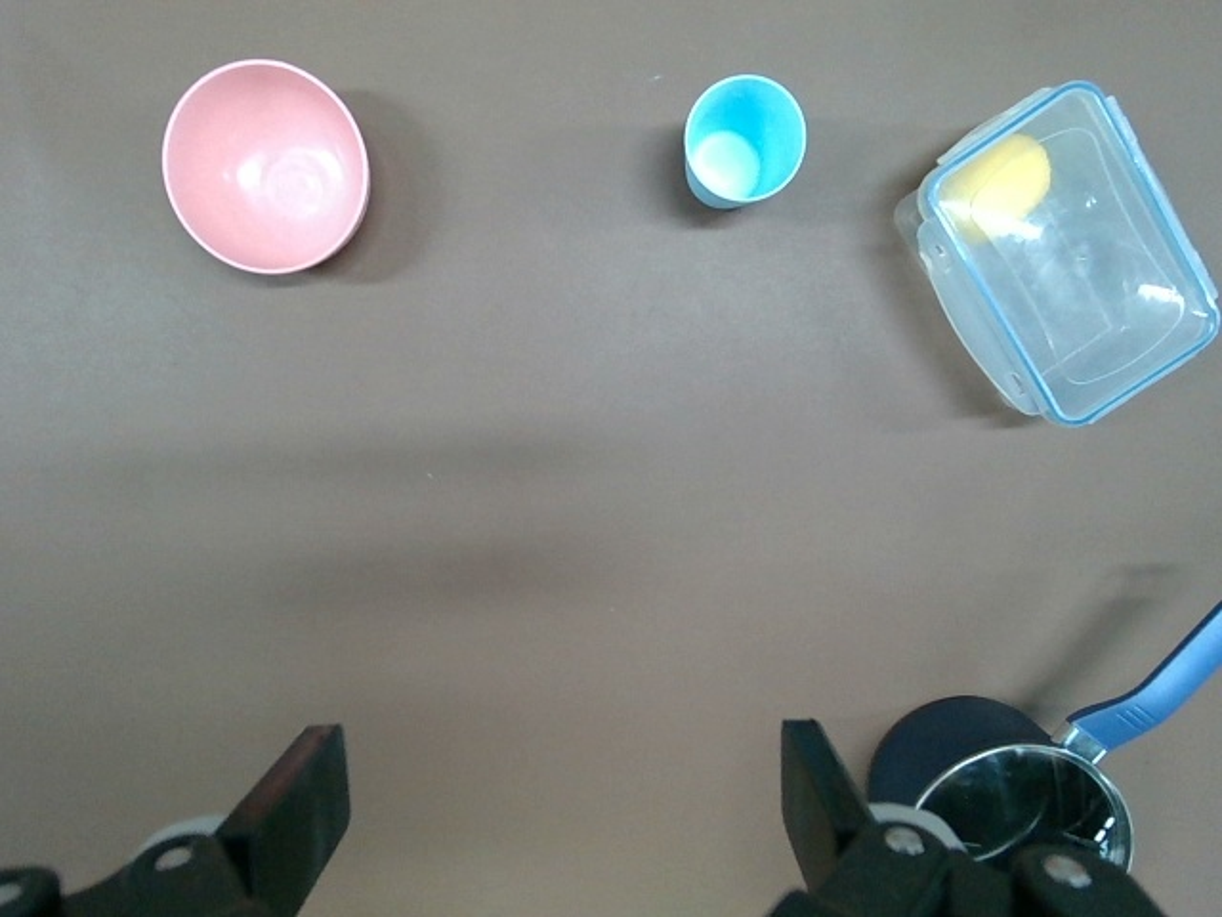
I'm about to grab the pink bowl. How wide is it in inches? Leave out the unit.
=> 5.2
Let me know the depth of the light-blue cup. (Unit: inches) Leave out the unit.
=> 20.6
